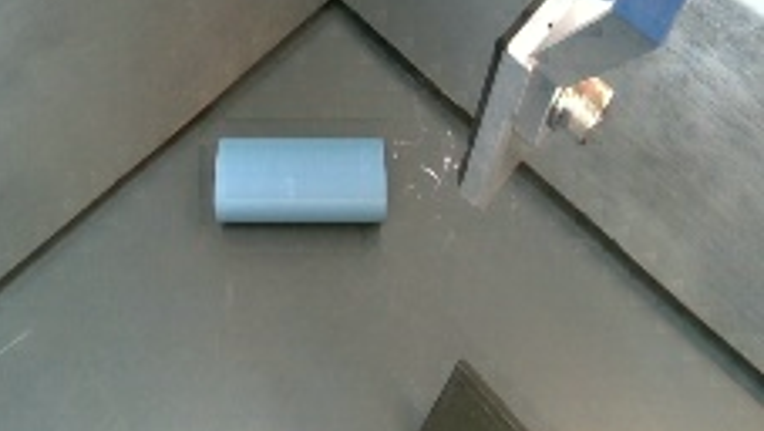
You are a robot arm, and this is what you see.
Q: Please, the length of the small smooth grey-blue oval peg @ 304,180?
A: 0.100 m
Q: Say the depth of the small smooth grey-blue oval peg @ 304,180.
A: 0.307 m
